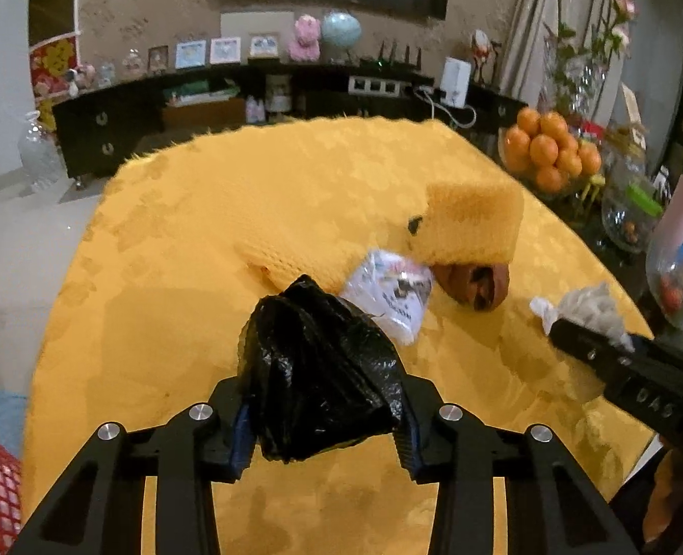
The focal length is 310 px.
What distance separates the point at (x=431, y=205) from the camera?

8.9 inches.

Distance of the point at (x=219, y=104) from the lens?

42.8 inches.

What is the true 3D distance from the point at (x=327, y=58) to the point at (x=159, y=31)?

34.4 inches.

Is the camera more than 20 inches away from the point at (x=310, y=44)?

Yes.

